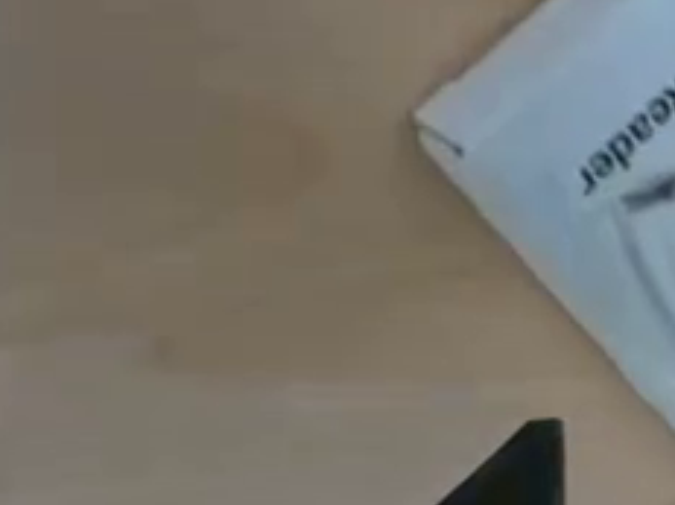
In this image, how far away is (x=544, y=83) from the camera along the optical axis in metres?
0.10

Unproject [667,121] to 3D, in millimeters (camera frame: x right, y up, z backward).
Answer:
(39, 16, -107)

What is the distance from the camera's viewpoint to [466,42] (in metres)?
0.12

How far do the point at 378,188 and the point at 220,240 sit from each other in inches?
0.77

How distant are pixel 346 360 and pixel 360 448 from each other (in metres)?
0.01

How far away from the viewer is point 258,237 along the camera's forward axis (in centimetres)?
11.6

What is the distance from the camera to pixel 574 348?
133 millimetres

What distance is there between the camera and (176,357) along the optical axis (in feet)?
0.39

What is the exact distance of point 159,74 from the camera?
0.11m

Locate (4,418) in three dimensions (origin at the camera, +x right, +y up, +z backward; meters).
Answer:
(-0.037, -0.019, -0.115)

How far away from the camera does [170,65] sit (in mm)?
108

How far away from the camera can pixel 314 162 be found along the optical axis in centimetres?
11.5

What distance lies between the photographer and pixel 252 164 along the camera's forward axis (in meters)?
0.11

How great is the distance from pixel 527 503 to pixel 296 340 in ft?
0.16

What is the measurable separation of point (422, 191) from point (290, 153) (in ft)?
0.06

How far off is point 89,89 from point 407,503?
0.226ft

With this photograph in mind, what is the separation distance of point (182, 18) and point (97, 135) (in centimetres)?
1.5

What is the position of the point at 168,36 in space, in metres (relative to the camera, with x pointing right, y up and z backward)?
(-0.017, 0.023, -0.107)
